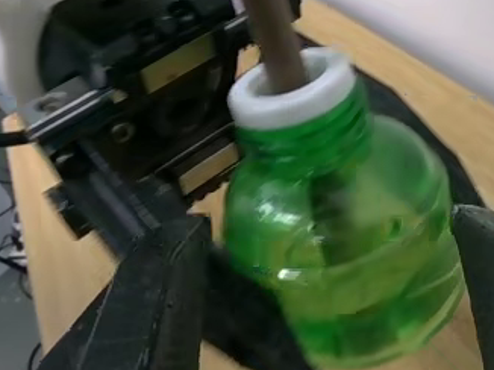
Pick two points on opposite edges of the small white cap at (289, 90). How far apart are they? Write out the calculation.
Real size ≈ 2.2 cm
Endpoints: (230, 111), (352, 69)
Apparent size = √((352 - 230)² + (111 - 69)²) = 129 px
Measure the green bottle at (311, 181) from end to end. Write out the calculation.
Real size ≈ 6.0 cm
Endpoints: (235, 86), (434, 333)
Apparent size = √((434 - 235)² + (333 - 86)²) = 317 px
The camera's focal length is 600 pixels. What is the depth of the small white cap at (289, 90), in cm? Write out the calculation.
Depth = focal length × real size / apparent size = 600 × 2.2 / 129 = 10.2 cm
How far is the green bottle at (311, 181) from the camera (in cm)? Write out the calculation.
Depth = focal length × real size / apparent size = 600 × 6.0 / 317 = 11.4 cm
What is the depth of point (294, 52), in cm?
9.9
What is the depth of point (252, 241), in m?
0.11
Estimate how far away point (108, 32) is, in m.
0.13
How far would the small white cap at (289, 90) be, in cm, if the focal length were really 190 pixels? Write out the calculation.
Depth = focal length × real size / apparent size = 190 × 2.2 / 129 = 3.2 cm
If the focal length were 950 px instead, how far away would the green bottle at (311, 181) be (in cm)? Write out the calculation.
Depth = focal length × real size / apparent size = 950 × 6.0 / 317 = 18.0 cm
